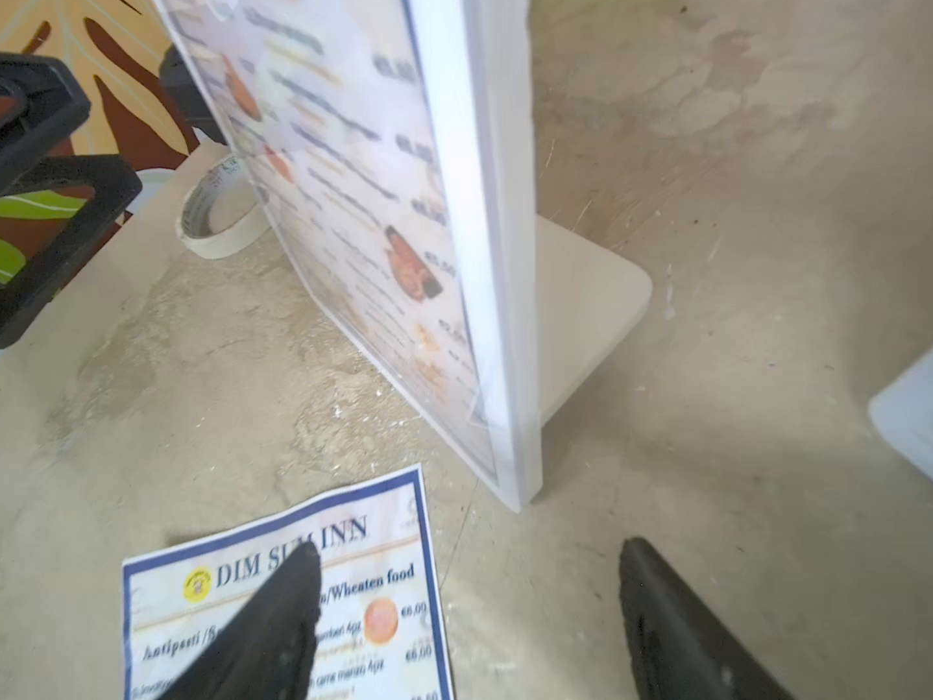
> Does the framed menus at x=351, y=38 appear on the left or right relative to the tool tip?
Left
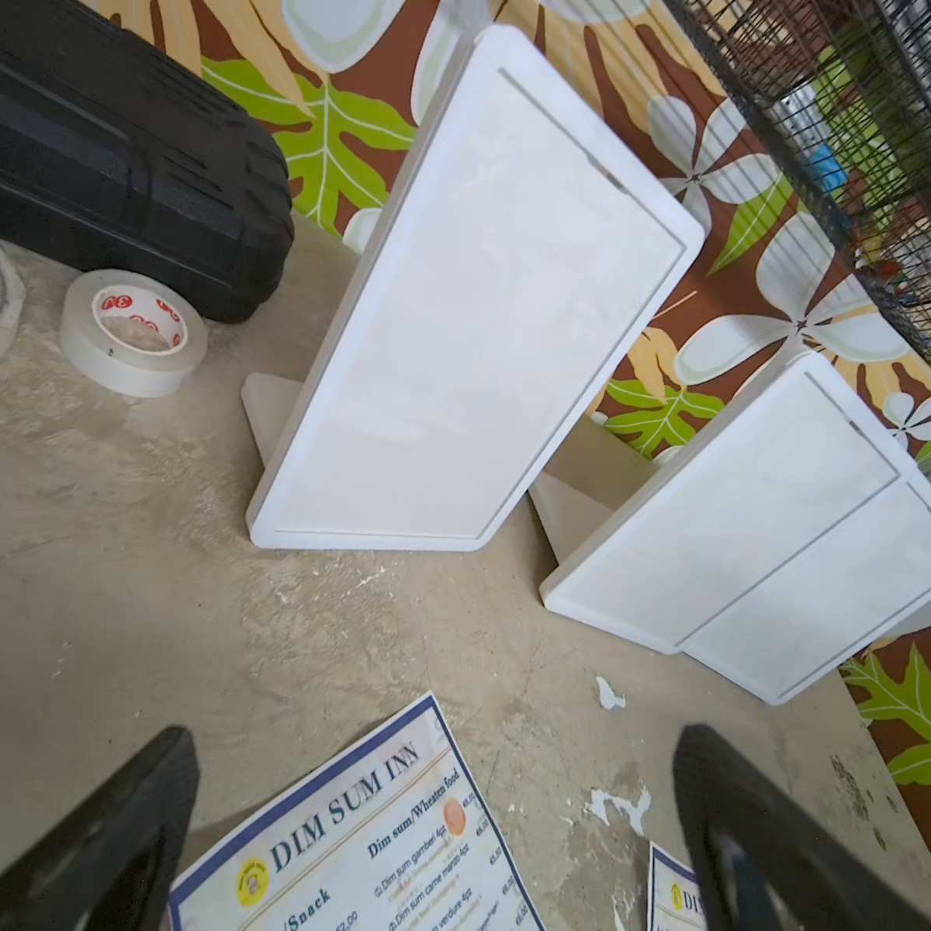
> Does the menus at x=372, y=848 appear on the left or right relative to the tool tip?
Left
